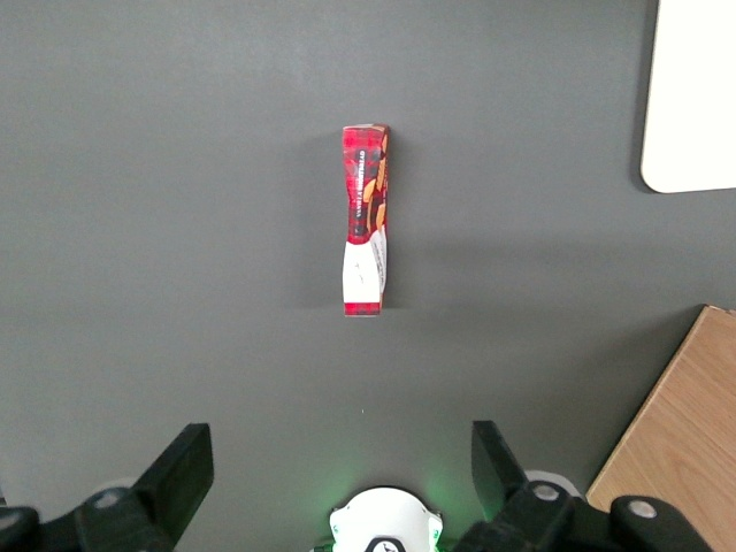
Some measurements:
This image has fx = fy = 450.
Query: Camera-to-spot at (515, 131) range? Give it in millimeters. Number only.
Result: 514
Query: Camera-to-spot at (399, 423) range? Give it in millimeters. Number only.
Result: 654
Query: If you measured straight from the spot at (515, 131) to the spot at (307, 270) with a ruler, what would you get? Give it in millimeters. Number only.
Result: 303
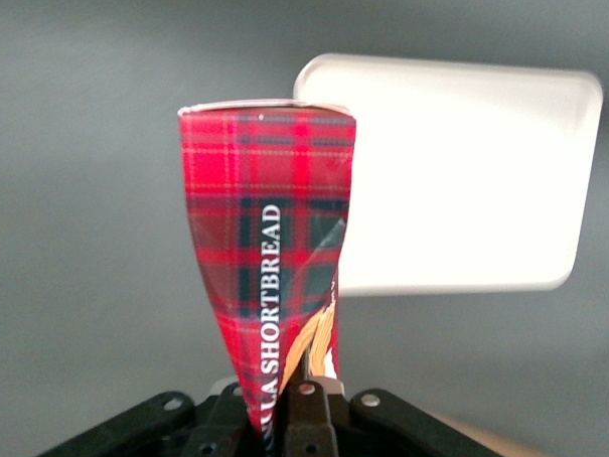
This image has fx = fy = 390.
Query: Camera-to-spot at (302, 211) range? Give it in millimeters. Number only.
Result: 92
Query: Camera-to-spot at (336, 190) range? Give it in millimeters. Number only.
Result: 94
Query: If you measured straight from the spot at (390, 402) to the spot at (192, 217) with a ruler, what would you get? Give it in millimeters. Number only.
Result: 73
